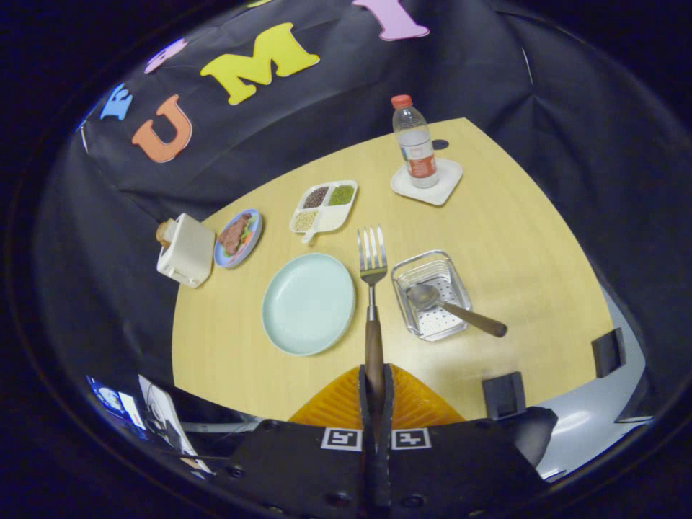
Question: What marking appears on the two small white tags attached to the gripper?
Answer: Each tag bears a black-and-white square marker pattern.

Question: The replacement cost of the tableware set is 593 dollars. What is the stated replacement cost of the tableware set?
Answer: 593 dollars

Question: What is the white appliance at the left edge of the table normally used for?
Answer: It is normally used for toasting slices of bread.

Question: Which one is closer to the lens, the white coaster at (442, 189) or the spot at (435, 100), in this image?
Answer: I'd say the white coaster at (442, 189).

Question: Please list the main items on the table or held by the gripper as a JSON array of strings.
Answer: ["toaster", "plate of food", "divided dish", "bottle", "small white plate", "pale green plate", "fork", "metal basket", "spoon"]

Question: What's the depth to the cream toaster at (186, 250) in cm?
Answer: Approximately 55.8 cm.

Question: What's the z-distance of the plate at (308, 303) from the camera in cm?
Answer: I'd say 41.6 cm.

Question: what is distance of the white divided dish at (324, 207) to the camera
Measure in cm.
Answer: That's 52.0 cm.

